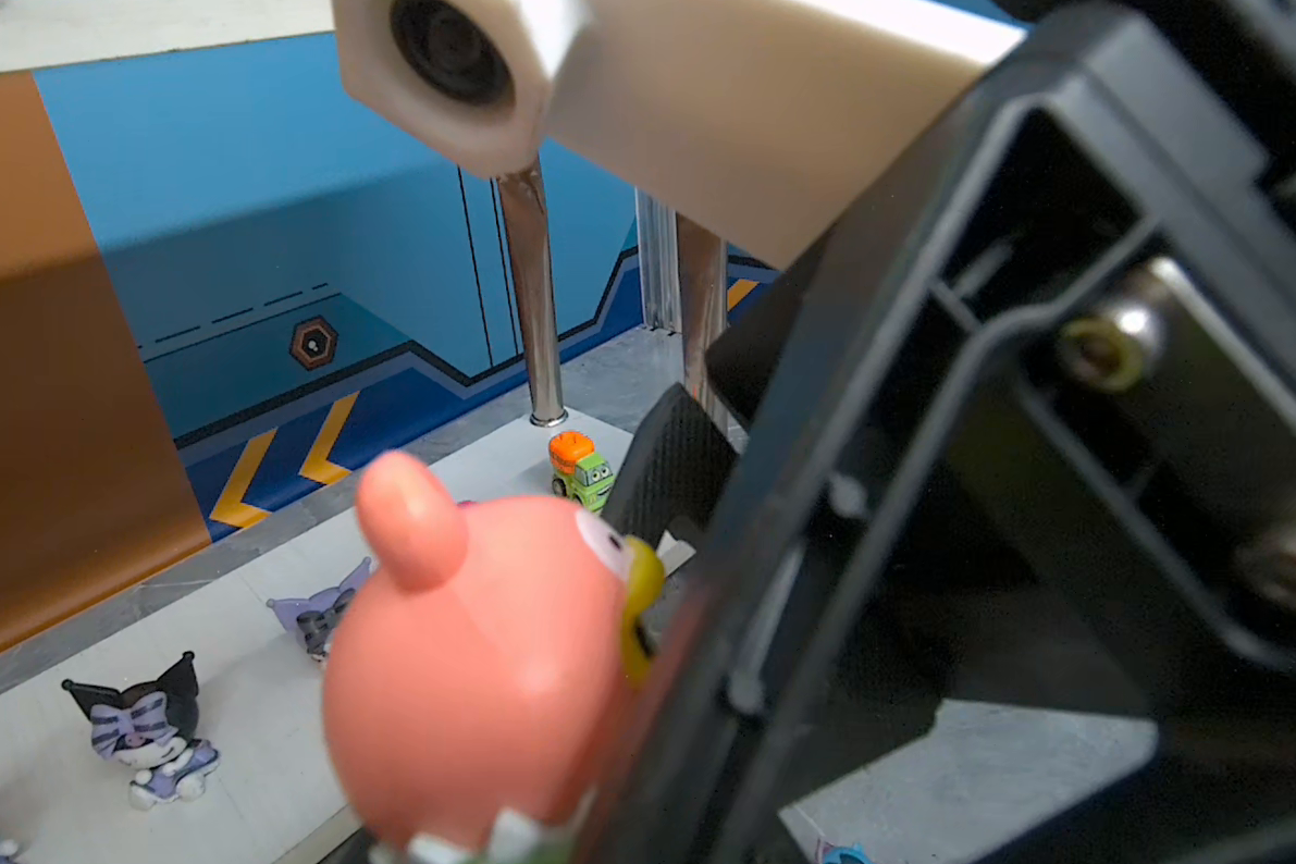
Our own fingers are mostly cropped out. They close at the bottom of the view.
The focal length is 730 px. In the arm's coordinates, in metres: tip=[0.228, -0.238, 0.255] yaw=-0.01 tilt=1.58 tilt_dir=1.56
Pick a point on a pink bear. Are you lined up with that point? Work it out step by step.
Pink bear: pixel (482, 666)
Where the gripper would land if it went straight down: (568, 846)
Gap right in the picture ≈ -0.005 m
Gap up in the picture ≈ -0.011 m, after correcting for the viewing angle (in raw pixels, the point is above the landing spot)
Picture right, in the arm's axes = (cos(yaw), sin(yaw)) = (cos(-0.01), sin(-0.01)) = (1.000, -0.010)
Picture up, in the arm's axes = (-sin(yaw), cos(yaw)) = (0.010, 1.000)
Move = gap right × picture right + gap up × picture up = -0.005 × (1.000, -0.010) + (-0.011) × (0.010, 1.000) = (-0.005, -0.011) m
Goal = tip + move = (0.228, -0.238) + (-0.005, -0.011) = (0.223, -0.249) m
Distance to move = √((-0.005)² + (-0.011)²) = 0.012 m
Lined up (within 0.02 m)? 0.012 < 0.02, so yes
